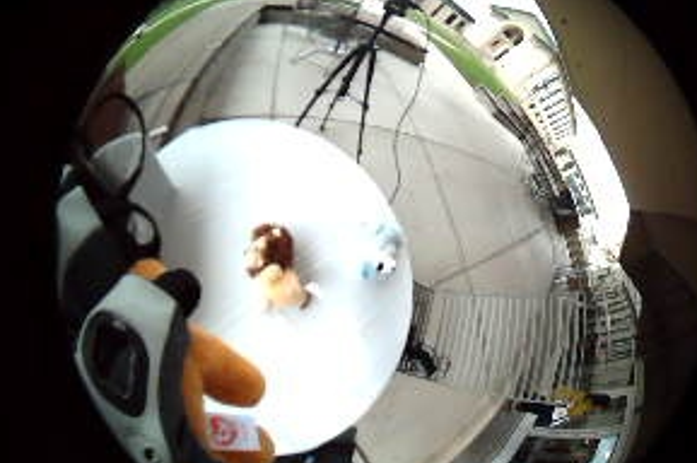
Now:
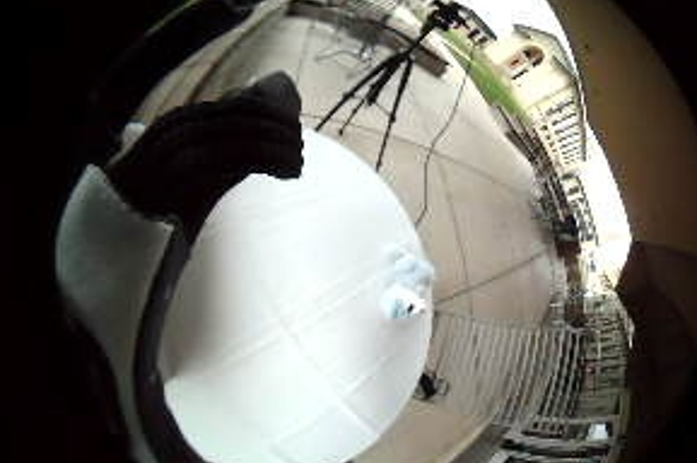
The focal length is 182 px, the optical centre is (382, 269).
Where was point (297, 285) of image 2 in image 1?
hidden
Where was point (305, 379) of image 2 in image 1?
[287, 342]
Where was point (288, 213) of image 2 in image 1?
[266, 195]
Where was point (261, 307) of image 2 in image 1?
[245, 275]
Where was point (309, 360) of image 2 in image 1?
[290, 322]
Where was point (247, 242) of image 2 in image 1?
[232, 222]
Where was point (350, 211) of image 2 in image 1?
[322, 187]
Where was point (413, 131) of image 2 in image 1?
[394, 119]
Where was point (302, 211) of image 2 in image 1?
[278, 191]
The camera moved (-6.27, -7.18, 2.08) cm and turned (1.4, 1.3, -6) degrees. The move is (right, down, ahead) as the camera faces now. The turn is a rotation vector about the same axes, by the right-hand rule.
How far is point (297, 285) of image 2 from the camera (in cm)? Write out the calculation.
Match in image 1: hidden, so can't triangulate
Depth by eye ~ 30.2 cm
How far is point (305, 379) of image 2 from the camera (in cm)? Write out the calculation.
Match in image 1: (287, 342)
Lens distortion: too large to triangulate
Depth by eye ~ 27.7 cm
